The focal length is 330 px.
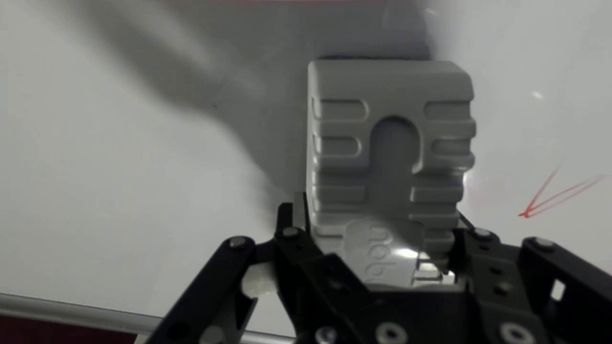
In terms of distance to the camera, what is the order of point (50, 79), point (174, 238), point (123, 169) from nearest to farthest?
point (50, 79), point (123, 169), point (174, 238)

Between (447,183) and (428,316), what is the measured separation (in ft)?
0.18

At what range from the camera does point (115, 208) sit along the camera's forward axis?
192mm

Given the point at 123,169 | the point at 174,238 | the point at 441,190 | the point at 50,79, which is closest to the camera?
the point at 441,190

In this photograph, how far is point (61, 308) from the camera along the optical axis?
0.26 metres

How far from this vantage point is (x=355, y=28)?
133mm

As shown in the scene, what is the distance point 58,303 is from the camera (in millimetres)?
259

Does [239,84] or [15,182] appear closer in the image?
[239,84]

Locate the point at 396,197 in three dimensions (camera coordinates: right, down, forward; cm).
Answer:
(3.6, 1.0, 12.3)

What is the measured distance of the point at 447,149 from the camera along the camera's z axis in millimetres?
117

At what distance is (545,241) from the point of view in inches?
4.54

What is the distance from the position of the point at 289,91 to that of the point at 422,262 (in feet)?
0.30

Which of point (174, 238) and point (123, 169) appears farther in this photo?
point (174, 238)

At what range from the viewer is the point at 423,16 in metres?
0.13

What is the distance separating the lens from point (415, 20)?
0.13 metres

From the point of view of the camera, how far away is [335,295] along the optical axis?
84 mm

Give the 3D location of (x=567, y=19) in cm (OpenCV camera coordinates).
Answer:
(10.7, -6.1, 13.2)

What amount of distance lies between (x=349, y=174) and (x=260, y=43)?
0.07m

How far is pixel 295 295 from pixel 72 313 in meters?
0.25

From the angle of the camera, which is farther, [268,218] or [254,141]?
[268,218]

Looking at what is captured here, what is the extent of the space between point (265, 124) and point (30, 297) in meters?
0.25

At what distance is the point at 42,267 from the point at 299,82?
0.22 meters

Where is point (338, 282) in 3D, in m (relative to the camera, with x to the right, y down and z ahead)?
(0.010, 0.030, 0.088)
